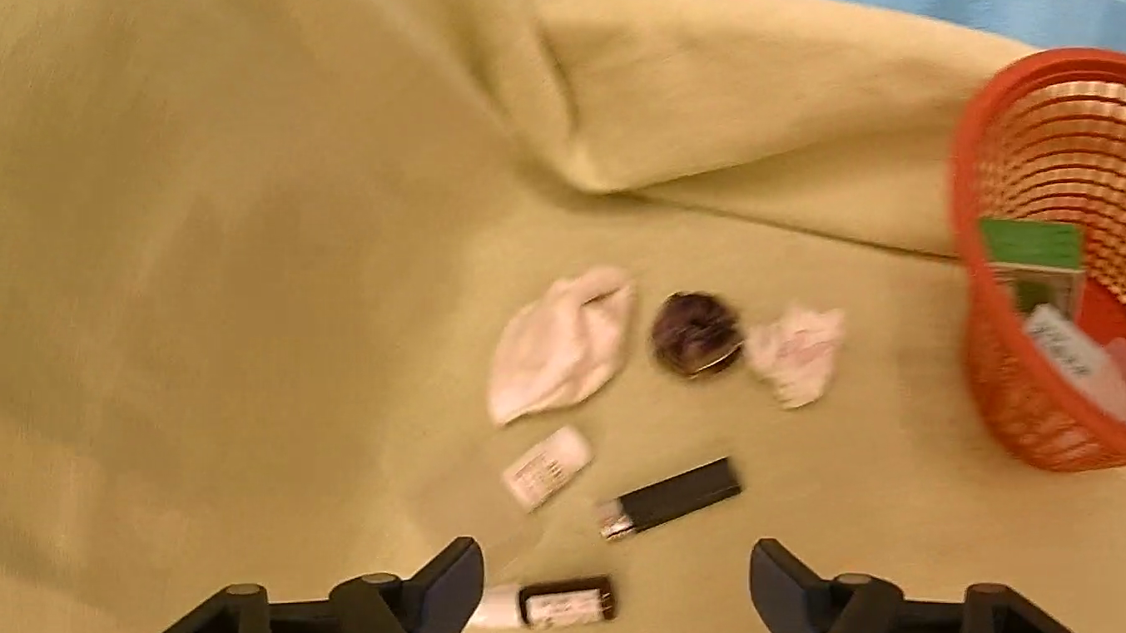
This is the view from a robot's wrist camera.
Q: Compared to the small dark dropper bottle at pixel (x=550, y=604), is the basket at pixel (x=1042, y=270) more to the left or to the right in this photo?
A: right
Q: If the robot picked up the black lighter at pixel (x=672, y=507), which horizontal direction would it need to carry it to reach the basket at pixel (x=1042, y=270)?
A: right
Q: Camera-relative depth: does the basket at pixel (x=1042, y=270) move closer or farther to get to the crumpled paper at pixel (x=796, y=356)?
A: farther
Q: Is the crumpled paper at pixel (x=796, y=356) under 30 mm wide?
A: Nope
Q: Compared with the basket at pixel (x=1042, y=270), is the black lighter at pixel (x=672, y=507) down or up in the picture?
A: down
